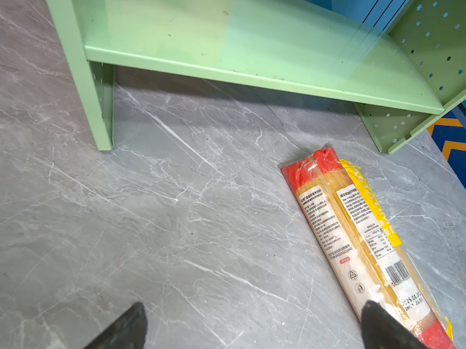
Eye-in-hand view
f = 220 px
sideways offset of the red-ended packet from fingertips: Right: 14.6cm.
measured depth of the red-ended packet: 27.3cm.
